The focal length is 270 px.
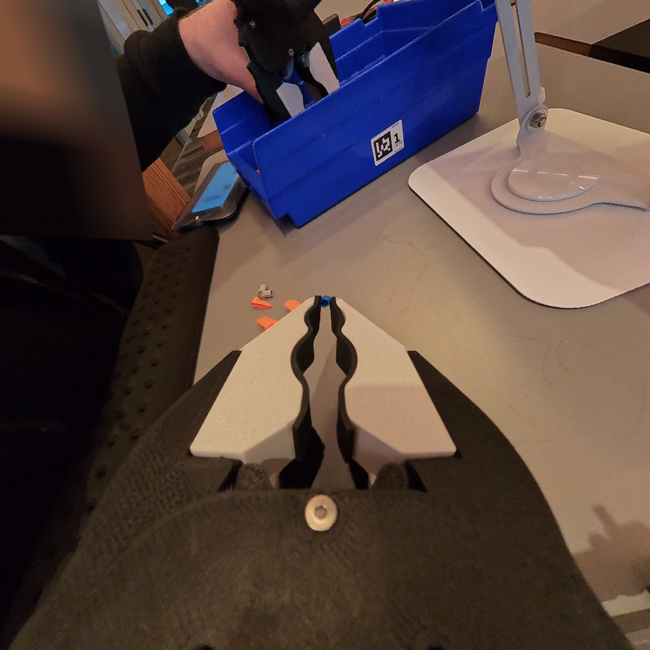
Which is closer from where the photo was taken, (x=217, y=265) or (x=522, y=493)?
(x=522, y=493)

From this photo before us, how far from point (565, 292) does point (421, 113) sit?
0.25 m

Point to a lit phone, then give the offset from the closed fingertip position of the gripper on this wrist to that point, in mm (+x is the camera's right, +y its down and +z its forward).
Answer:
(216,191), offset (-173, -196, 279)

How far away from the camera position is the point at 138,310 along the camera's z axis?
312 mm

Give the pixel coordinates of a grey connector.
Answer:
[264, 292]

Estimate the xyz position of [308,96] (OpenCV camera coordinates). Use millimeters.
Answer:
(-22, -320, 381)

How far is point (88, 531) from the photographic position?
5.0cm

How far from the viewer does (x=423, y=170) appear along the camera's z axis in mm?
303

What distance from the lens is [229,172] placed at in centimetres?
46.5

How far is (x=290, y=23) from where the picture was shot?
22.4 centimetres

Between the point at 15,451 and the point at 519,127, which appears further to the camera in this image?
the point at 519,127

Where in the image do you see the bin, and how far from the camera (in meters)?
(351, 148), 0.287 meters

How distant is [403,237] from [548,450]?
196 mm

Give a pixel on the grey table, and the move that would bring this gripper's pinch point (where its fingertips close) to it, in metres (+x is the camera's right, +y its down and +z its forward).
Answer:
(421,281), offset (0.080, -0.021, 0.074)

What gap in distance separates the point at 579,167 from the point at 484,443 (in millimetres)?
275

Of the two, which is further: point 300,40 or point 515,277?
point 300,40

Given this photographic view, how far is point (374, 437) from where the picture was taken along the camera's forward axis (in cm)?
6.7

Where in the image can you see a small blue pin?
[325, 301]

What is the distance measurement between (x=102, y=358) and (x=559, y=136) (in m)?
0.48

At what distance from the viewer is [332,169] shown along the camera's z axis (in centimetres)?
29.2

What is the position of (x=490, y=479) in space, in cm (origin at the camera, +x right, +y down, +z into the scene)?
(3.6, 3.3, 5.9)

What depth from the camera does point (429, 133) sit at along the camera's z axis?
32.0 cm
